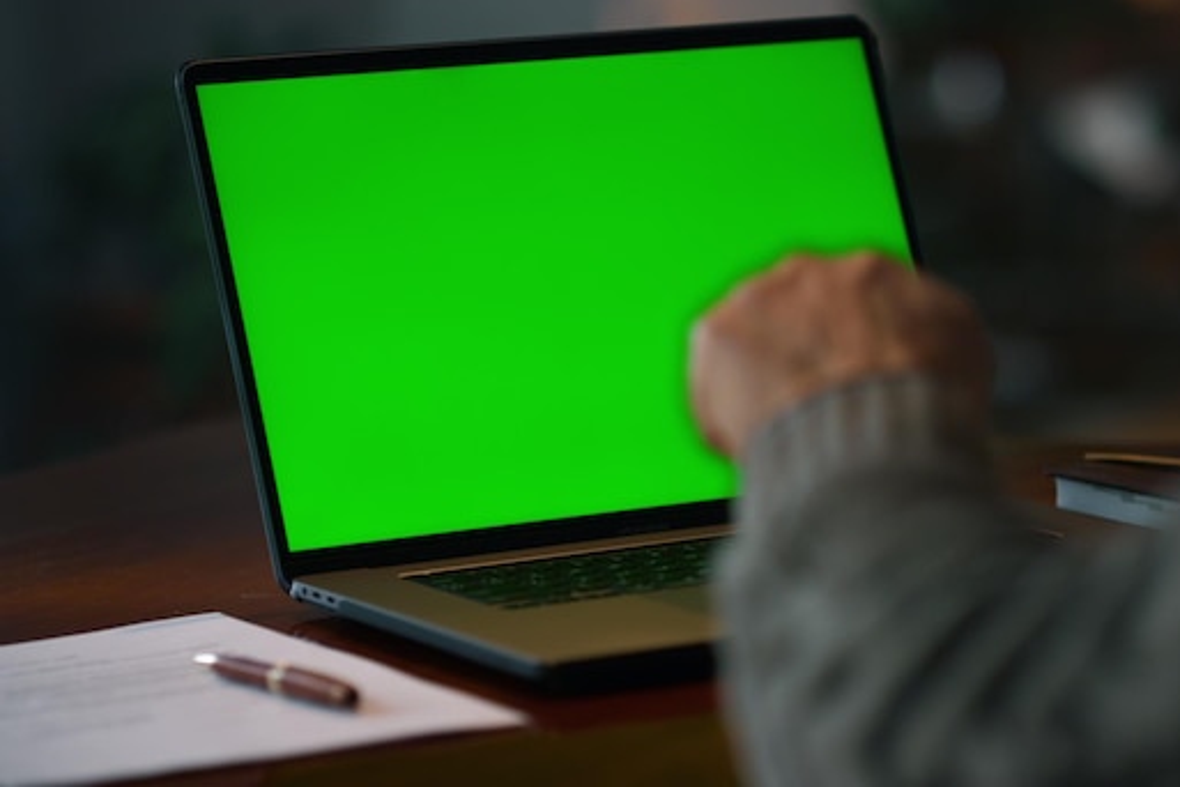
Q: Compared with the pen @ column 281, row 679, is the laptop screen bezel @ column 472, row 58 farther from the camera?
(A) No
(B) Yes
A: (B)
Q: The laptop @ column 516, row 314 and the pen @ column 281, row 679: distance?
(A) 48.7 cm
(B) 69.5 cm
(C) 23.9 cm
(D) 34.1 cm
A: (D)
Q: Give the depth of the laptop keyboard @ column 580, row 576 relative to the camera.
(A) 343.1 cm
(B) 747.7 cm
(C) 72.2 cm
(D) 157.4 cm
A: (D)
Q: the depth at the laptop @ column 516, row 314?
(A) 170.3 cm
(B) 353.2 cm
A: (A)
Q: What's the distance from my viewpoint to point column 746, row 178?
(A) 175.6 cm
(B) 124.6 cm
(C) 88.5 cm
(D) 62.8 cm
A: (A)
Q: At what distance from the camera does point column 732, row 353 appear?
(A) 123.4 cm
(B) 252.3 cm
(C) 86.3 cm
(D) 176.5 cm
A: (A)
